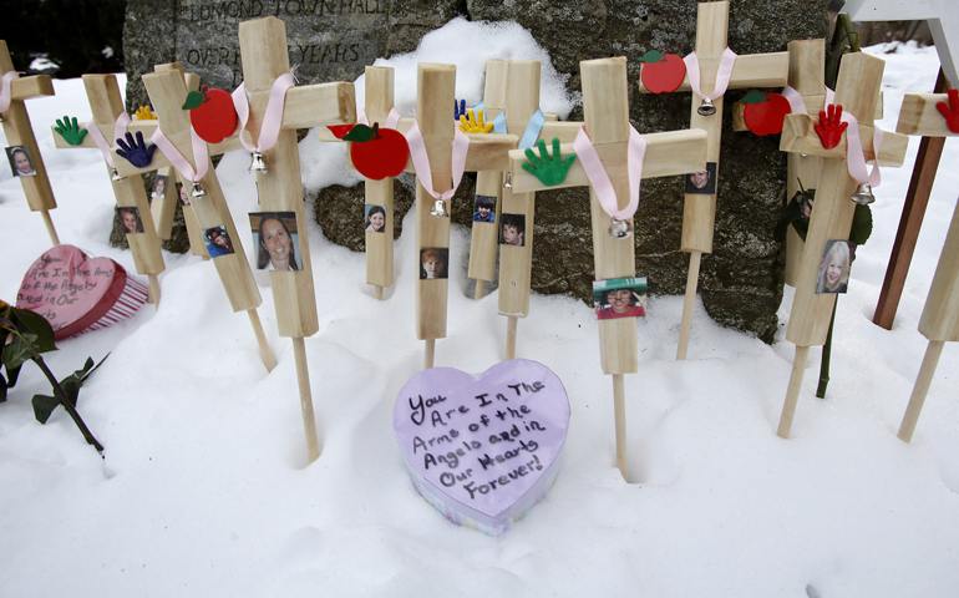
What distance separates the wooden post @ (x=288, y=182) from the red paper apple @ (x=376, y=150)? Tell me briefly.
Around 137 mm.

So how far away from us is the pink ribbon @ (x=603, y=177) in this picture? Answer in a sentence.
I'd estimate 835 mm.

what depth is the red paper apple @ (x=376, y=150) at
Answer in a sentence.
Its depth is about 865 mm.

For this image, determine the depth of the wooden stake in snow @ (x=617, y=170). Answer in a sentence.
Its depth is about 840 mm.

